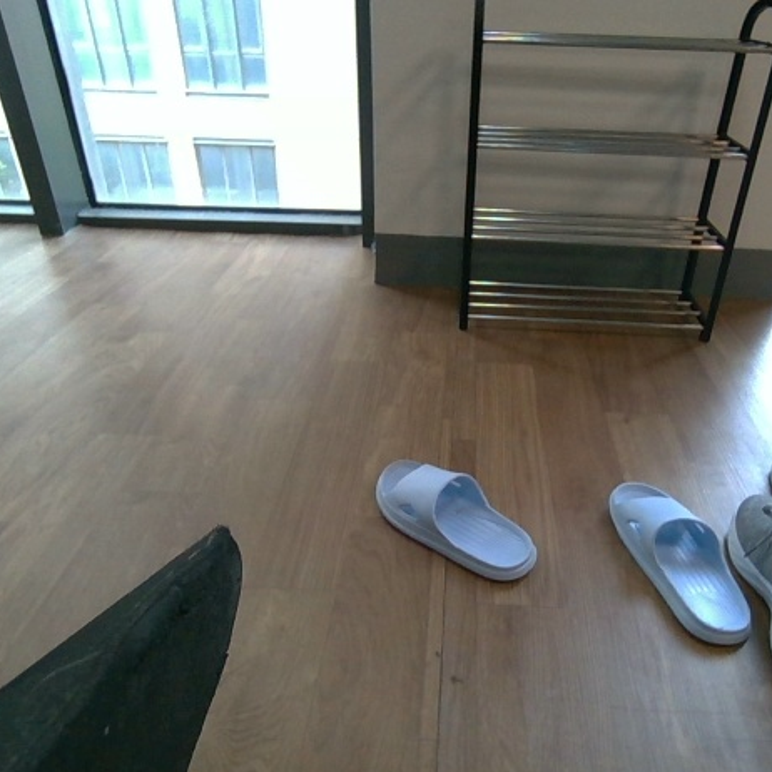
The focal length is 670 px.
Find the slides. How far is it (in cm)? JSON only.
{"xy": [457, 522], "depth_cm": 81.5}
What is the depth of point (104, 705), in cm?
6.7
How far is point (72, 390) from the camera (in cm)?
113.0
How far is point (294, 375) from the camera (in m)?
1.18
